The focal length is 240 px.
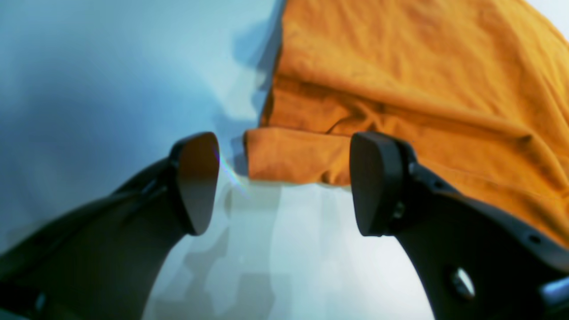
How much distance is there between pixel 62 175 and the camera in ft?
0.444

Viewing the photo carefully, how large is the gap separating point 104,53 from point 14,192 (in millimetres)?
94

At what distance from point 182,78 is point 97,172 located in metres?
0.080

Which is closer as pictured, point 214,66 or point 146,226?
point 146,226

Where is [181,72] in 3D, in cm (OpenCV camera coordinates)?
(-7.5, -6.3, 16.7)

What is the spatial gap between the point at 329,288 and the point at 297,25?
20.4 cm

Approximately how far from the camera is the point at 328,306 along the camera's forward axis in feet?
0.553

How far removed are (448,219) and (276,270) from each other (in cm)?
12.7

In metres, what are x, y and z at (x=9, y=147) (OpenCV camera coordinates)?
(-0.154, -0.008, 0.129)

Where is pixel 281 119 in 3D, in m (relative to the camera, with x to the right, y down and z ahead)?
(-0.006, -0.034, 0.188)

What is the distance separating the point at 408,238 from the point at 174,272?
141 mm

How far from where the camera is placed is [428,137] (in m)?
0.227

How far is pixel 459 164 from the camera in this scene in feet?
0.762

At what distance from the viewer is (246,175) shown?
17.2 centimetres

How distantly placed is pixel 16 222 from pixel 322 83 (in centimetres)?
20.9

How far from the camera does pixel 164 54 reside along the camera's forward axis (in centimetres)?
16.4

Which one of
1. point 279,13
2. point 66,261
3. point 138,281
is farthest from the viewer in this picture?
point 279,13

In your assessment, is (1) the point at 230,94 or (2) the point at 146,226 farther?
(1) the point at 230,94

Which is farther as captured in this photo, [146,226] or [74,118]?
[74,118]

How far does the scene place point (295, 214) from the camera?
0.566 feet

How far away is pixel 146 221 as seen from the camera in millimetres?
69

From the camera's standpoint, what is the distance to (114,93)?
0.151 metres

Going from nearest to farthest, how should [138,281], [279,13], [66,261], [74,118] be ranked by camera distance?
[66,261]
[138,281]
[74,118]
[279,13]
